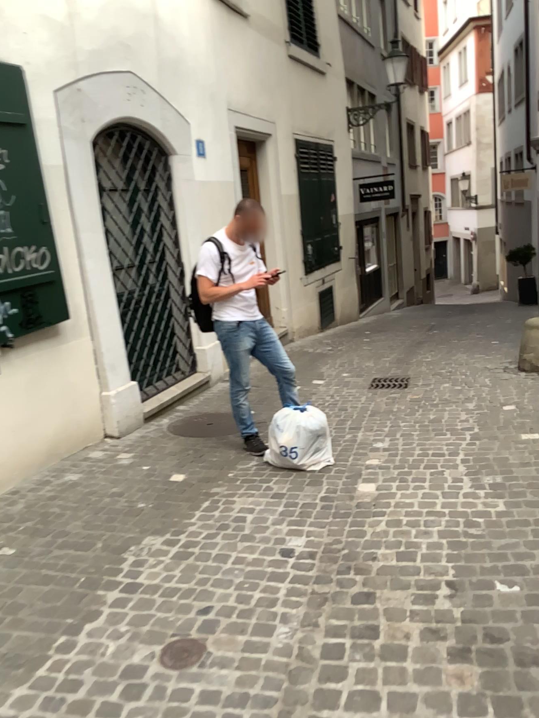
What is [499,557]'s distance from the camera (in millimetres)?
2765

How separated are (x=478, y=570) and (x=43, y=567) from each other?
6.53ft

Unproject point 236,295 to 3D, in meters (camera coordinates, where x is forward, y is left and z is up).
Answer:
(4.28, 0.22, 0.42)

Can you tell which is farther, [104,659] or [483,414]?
[483,414]

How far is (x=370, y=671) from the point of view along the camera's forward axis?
7.18 ft

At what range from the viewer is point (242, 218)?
4.27m

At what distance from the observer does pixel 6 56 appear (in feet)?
13.5

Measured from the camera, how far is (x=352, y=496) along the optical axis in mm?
3615

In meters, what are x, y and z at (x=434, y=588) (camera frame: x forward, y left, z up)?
(2.60, -0.67, -0.92)

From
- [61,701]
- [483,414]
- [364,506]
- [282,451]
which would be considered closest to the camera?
[61,701]

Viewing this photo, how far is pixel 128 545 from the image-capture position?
10.7 feet

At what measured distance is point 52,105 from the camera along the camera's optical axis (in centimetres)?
445

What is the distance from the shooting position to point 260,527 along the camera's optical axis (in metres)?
3.35

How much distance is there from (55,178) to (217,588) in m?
3.06

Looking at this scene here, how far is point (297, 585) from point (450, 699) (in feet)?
2.86

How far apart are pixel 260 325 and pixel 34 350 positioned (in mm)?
1517

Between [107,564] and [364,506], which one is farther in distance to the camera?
[364,506]

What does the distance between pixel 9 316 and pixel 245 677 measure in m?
2.70

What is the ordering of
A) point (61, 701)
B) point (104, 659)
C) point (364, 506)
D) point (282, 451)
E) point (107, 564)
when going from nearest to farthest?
point (61, 701) < point (104, 659) < point (107, 564) < point (364, 506) < point (282, 451)

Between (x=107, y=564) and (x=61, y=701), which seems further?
(x=107, y=564)

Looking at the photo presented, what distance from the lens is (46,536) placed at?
3417 millimetres

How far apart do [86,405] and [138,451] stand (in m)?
0.54

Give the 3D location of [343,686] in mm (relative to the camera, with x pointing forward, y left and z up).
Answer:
(2133, -243, -1081)
